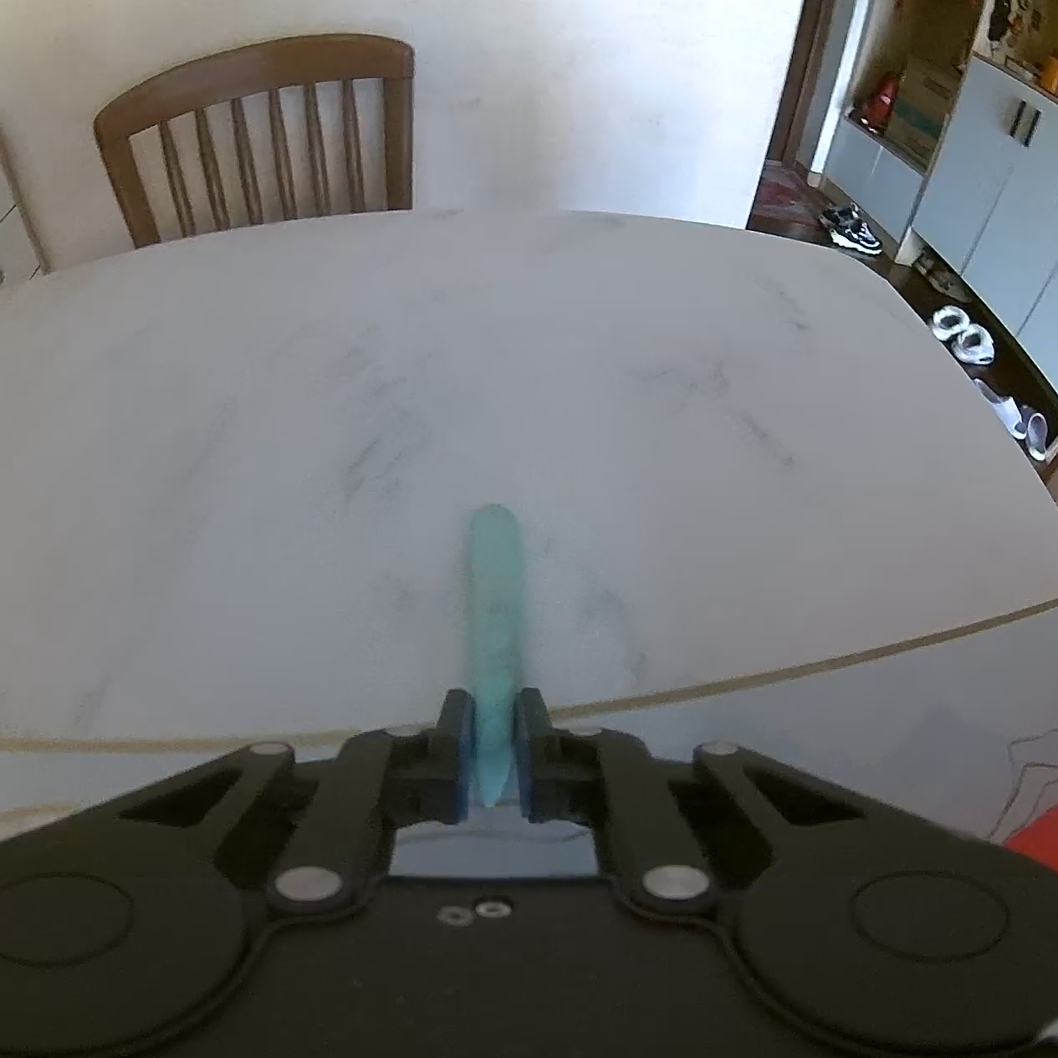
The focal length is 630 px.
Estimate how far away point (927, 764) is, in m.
0.159
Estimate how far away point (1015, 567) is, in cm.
20.2
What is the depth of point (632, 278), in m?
0.282
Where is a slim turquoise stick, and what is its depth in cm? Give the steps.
Pixel: (494, 624)
Opposite edges: (470, 655), (521, 655)
Size in the image = 521 − 470 = 51 px
Real size ≈ 1.4 cm
Distance = focal length × real size / size in the image = 630 × 1.4 / 51 = 17.3 cm
